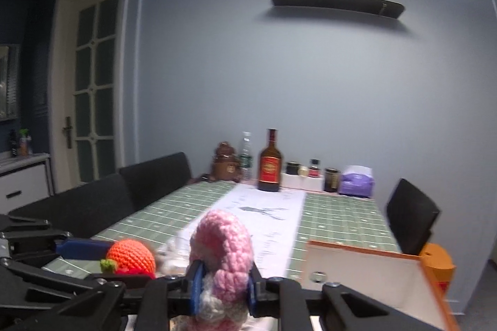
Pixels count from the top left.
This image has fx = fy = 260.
Would an on-camera flash light the brown figurine more strongly than the pink toy? no
In a nearest-first ordering of the pink toy and the brown figurine by distance from the camera, would placing the brown figurine second be correct or wrong? correct
With y pointing up, when moving the mouse from the brown figurine to the pink toy, is the vertical offset negative or positive? negative
